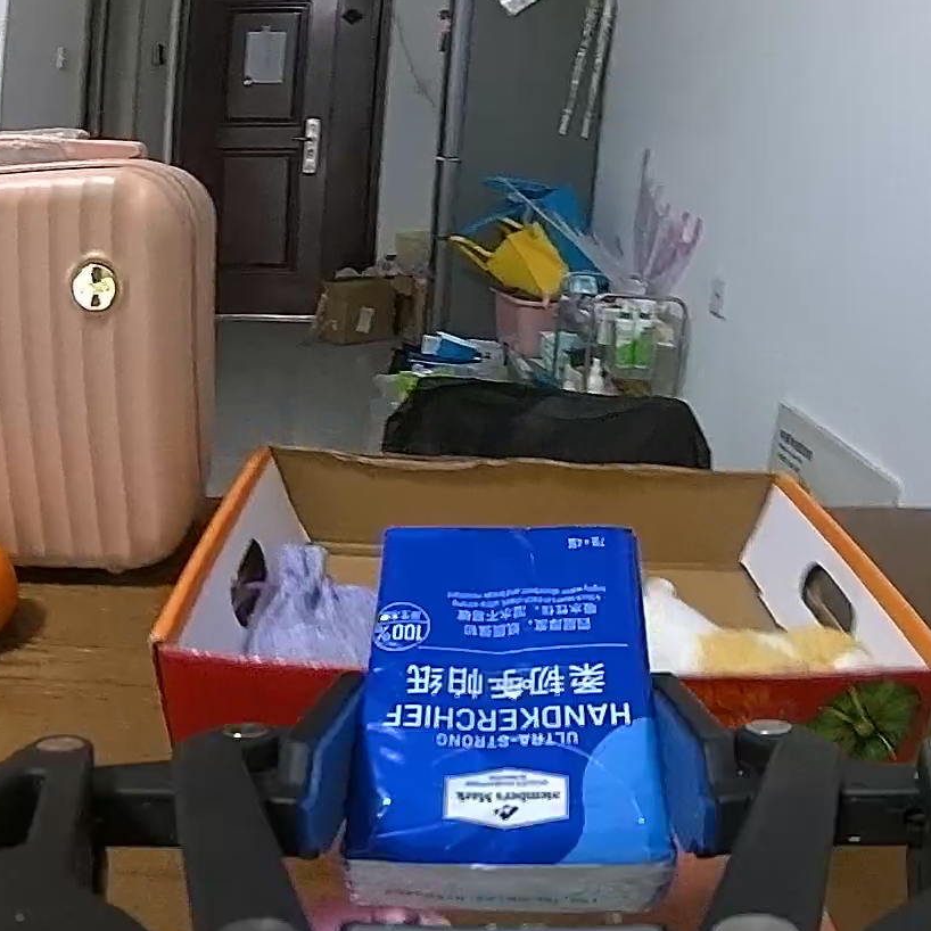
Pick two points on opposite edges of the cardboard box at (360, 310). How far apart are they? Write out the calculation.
True size ≈ 39.1 cm
Opposite edges: (318, 310), (395, 310)
Apparent size = 395 − 318 = 77 px
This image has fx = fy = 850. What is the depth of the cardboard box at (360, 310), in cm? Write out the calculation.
Distance = focal length × true size ÷ apparent size = 850 × 39.1 ÷ 77 = 431.6 cm
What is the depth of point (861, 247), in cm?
130.6
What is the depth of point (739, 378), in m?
1.791
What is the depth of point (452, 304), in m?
3.049
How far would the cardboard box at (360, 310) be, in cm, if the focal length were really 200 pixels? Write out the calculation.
Distance = focal length × true size ÷ apparent size = 200 × 39.1 ÷ 77 = 101.6 cm
